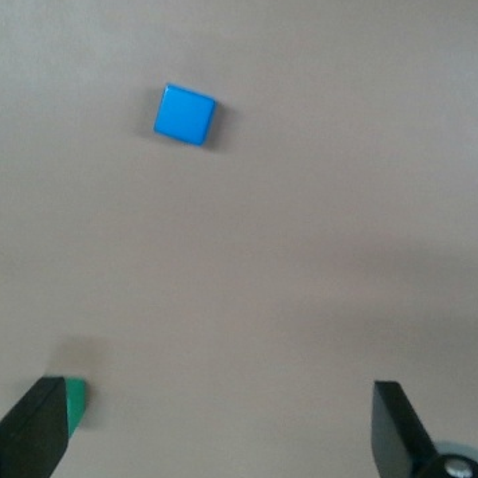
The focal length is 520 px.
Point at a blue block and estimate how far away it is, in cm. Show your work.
Location: (185, 112)
Endpoints: (160, 107), (210, 124)
Size in pixels = sqrt((210 - 160)^2 + (124 - 107)^2) = 53 px
True size: about 5.0 cm
Distance = focal length * true size / size in pixels = 520 * 5.0 / 53 = 49.1 cm
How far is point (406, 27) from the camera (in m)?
0.547
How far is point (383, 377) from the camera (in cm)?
61.5
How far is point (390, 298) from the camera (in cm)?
59.9
